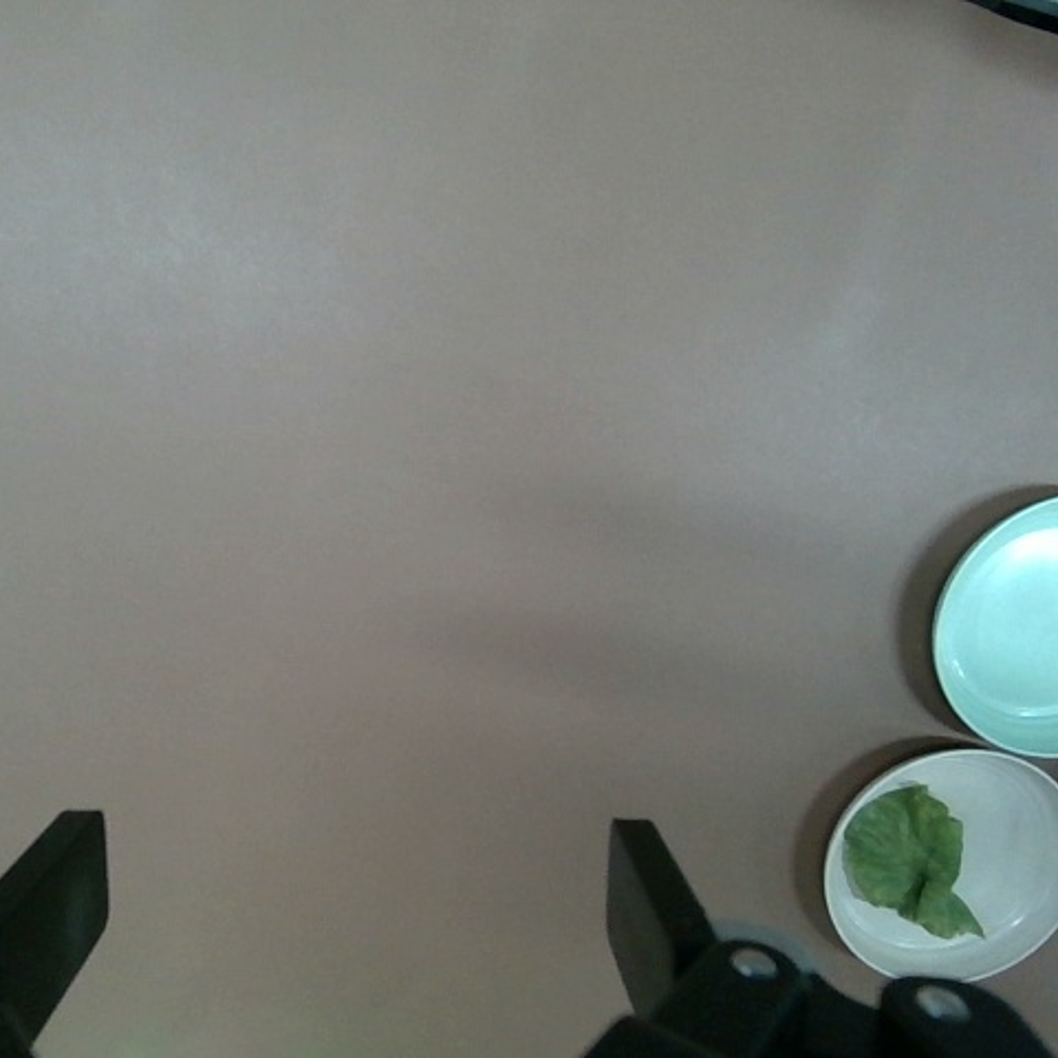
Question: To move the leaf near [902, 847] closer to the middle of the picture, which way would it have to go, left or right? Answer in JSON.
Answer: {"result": "left"}

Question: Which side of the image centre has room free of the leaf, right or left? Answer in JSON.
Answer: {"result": "left"}

